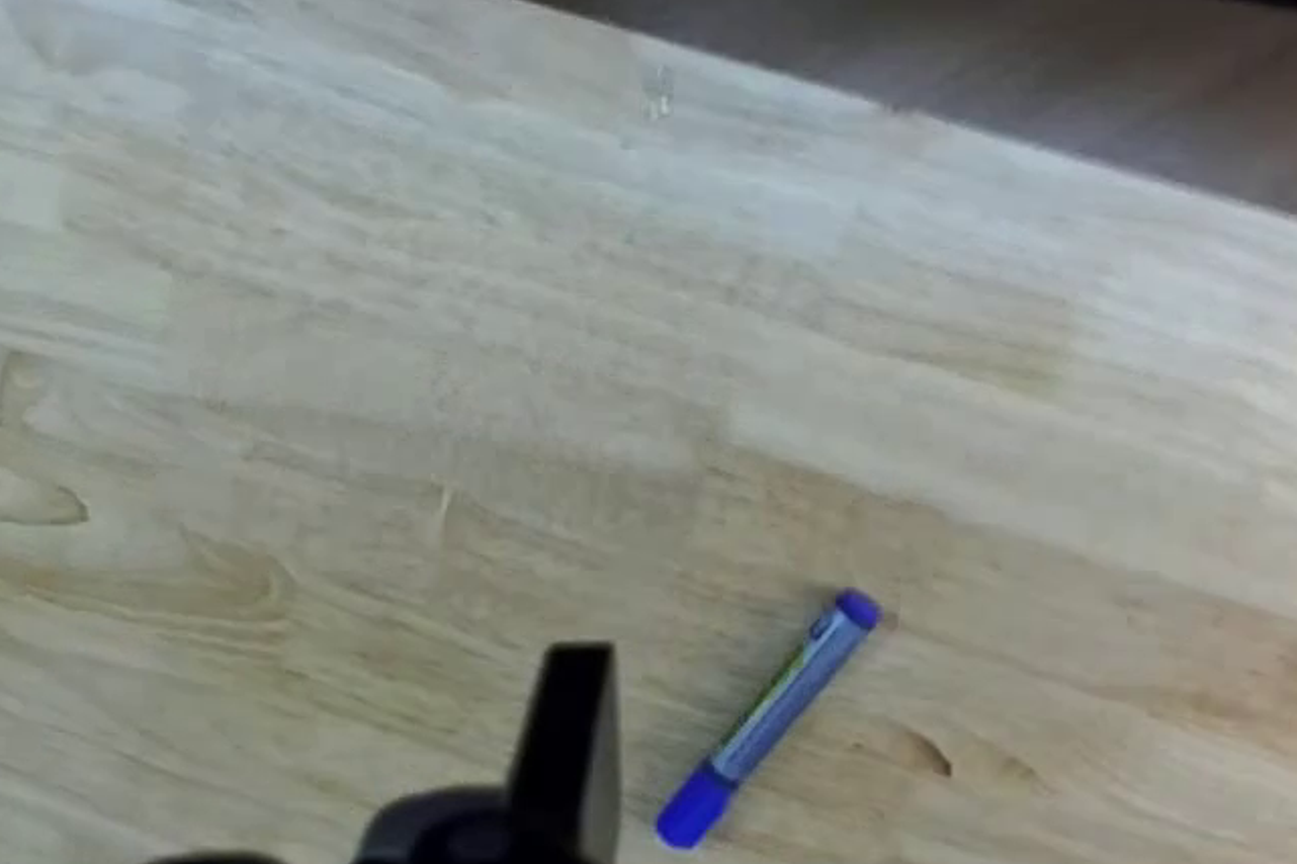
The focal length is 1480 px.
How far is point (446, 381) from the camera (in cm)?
58.5
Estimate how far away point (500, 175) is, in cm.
56.6
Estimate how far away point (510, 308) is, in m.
0.57
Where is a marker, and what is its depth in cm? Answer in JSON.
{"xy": [767, 719], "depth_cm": 57.5}
